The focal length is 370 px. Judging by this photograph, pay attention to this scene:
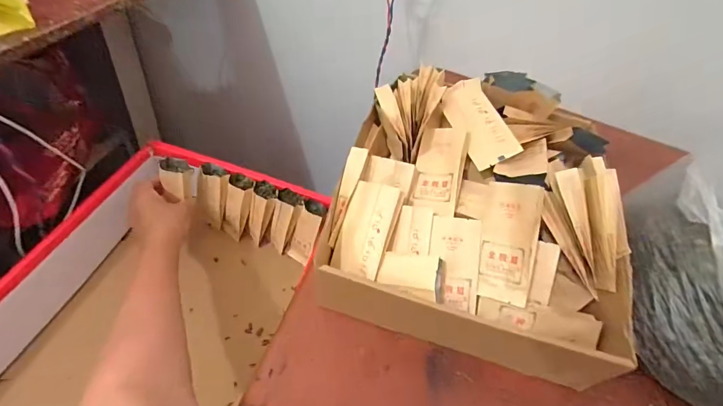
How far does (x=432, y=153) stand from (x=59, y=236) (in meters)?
0.482

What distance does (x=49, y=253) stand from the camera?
0.470m

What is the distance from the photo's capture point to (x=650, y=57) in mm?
749

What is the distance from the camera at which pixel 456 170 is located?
1.267 feet

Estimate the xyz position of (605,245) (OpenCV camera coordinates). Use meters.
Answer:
(0.232, 0.040, 0.343)

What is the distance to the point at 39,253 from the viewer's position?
463mm

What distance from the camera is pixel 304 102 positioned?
0.908 m

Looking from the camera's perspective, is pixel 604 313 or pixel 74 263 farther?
pixel 74 263

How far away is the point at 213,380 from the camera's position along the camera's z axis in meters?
0.471

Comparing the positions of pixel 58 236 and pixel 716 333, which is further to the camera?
pixel 58 236

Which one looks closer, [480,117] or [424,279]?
[424,279]

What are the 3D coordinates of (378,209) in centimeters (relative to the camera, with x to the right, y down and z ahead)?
(1.7, 0.6, 36.1)

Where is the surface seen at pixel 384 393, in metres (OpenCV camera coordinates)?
(0.022, 0.175, 0.337)

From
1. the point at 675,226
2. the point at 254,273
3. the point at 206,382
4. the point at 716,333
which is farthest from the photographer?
the point at 254,273

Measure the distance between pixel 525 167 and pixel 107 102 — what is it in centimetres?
88.2

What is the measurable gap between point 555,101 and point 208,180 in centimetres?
49.8

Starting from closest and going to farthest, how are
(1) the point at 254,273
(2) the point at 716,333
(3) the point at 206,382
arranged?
1. (2) the point at 716,333
2. (3) the point at 206,382
3. (1) the point at 254,273

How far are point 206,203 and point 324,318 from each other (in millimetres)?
323

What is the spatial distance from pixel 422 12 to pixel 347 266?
485 millimetres

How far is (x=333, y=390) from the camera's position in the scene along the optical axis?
33.6 cm

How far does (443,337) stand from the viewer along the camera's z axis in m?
0.373

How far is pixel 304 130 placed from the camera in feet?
3.089

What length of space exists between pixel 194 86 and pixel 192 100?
1.45 inches
